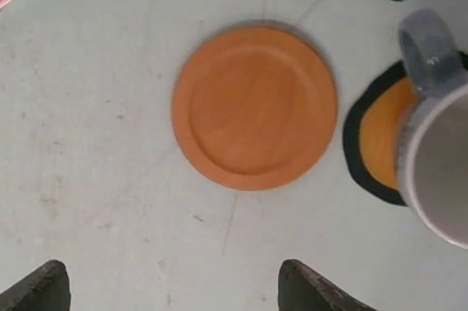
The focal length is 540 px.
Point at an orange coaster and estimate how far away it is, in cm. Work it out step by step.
Location: (255, 96)
Endpoints: (255, 25), (255, 190)
Apparent size = 190 − 25 = 165 px
Actual size ≈ 9.0 cm
Depth = focal length × actual size ÷ apparent size = 540 × 9.0 ÷ 165 = 29.5 cm
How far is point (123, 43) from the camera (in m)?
0.303
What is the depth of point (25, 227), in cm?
34.6
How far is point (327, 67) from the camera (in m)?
0.286
